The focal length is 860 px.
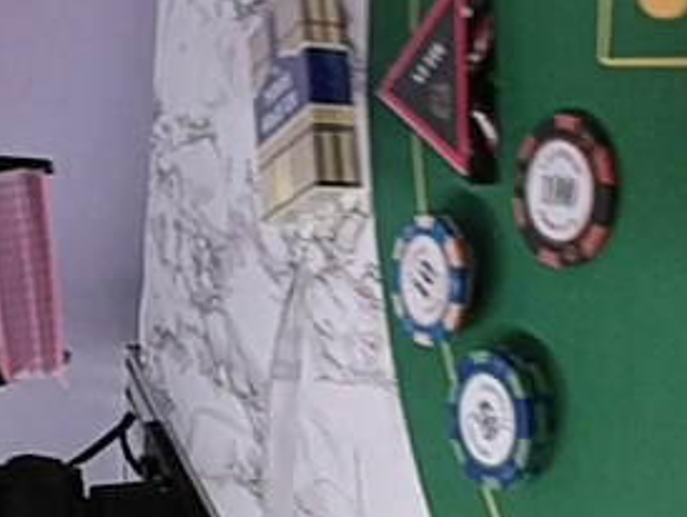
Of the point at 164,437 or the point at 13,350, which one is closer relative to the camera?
the point at 13,350

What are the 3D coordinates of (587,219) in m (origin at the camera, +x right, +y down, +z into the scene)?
(0.062, -0.010, 0.212)

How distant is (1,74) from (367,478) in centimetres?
49.5

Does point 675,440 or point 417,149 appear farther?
point 417,149

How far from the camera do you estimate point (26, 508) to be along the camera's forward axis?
1.732 ft

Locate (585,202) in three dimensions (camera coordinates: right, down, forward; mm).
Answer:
(61, -14, 212)

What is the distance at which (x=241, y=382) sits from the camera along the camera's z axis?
1.578ft

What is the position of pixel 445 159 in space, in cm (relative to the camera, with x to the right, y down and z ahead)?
(3.1, -3.0, 25.9)

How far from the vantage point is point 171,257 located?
24.58 inches

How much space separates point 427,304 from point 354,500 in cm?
11.9

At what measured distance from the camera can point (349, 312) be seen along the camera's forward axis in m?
0.351

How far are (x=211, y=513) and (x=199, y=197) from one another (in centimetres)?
20.5

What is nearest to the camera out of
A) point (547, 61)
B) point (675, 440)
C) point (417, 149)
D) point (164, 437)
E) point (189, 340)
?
point (675, 440)

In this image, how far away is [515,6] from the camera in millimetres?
242

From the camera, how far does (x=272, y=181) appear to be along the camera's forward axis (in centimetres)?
37.2

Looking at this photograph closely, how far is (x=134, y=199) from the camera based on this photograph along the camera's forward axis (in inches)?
29.10

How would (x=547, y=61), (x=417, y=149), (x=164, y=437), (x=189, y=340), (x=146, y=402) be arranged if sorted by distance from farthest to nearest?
(x=146, y=402) > (x=164, y=437) > (x=189, y=340) > (x=417, y=149) > (x=547, y=61)

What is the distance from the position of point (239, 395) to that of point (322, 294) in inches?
5.11

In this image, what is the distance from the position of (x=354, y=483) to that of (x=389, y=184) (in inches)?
4.85

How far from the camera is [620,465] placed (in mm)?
204

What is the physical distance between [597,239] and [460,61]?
0.240 ft

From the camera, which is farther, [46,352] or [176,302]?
[176,302]

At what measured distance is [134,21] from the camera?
0.690 metres
